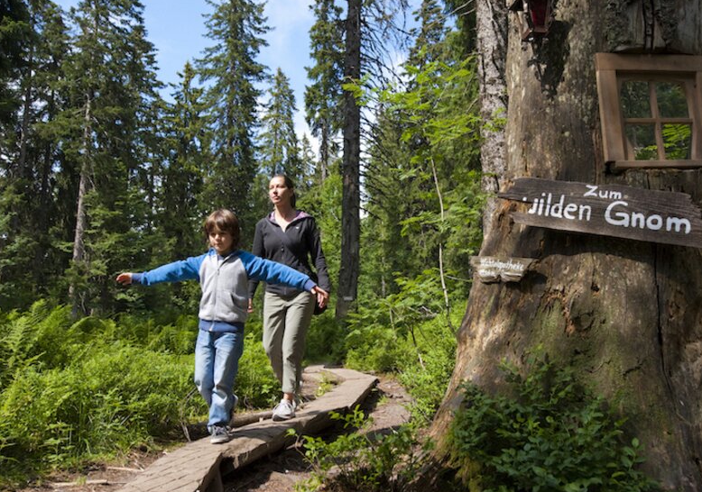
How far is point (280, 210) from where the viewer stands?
5112 millimetres

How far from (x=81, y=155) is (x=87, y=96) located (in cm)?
243

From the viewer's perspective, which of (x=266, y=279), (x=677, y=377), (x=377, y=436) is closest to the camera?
(x=677, y=377)

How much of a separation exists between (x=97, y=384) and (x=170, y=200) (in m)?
19.8

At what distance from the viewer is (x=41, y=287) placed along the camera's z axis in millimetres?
18694

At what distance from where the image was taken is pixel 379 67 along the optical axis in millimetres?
13258

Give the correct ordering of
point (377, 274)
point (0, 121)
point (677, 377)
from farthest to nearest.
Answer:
1. point (377, 274)
2. point (0, 121)
3. point (677, 377)

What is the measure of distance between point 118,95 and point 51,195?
7.06m

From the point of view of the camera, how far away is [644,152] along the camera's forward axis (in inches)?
219

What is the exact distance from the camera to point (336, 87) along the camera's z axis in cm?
1580

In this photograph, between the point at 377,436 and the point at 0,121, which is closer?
the point at 377,436

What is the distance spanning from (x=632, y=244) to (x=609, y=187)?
0.37 metres

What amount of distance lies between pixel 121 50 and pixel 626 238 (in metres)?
20.7

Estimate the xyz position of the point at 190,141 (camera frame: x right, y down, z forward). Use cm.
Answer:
(-807, -533, 2542)

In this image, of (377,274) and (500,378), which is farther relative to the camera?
(377,274)

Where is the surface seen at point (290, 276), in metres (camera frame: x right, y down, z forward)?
(-0.54, 0.27, 4.53)

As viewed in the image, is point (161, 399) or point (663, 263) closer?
point (663, 263)

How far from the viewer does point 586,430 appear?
2.38 m

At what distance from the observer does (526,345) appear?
3019mm

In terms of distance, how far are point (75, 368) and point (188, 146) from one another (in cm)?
2135

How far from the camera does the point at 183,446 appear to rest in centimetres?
434

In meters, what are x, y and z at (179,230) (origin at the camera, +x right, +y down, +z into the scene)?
(-7.83, -0.75, 23.17)

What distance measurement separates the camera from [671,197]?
2840 mm
